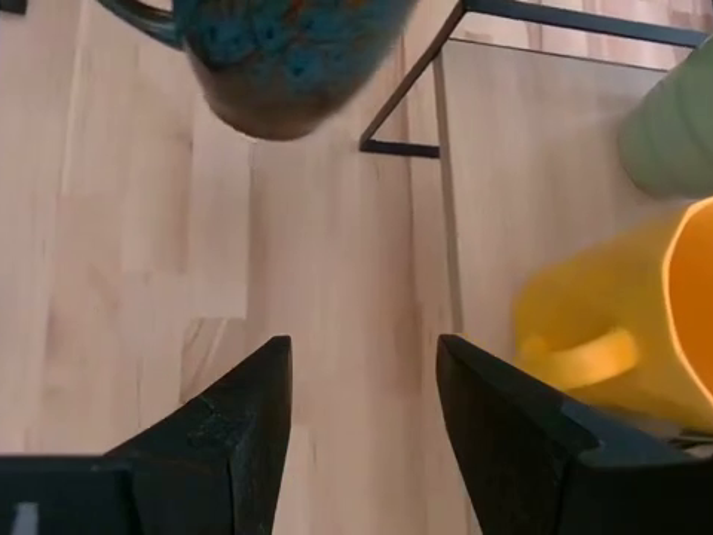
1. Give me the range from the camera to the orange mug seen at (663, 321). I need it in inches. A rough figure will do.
Roughly 7 in.
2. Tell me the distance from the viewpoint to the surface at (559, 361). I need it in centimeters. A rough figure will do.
Roughly 18 cm.
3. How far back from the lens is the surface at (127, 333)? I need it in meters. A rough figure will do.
Roughly 0.33 m.
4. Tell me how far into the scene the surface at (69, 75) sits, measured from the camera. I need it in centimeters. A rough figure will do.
Roughly 36 cm.
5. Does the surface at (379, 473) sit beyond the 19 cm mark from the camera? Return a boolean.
True
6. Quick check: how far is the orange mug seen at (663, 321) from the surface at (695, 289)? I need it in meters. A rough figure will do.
Roughly 0.08 m.
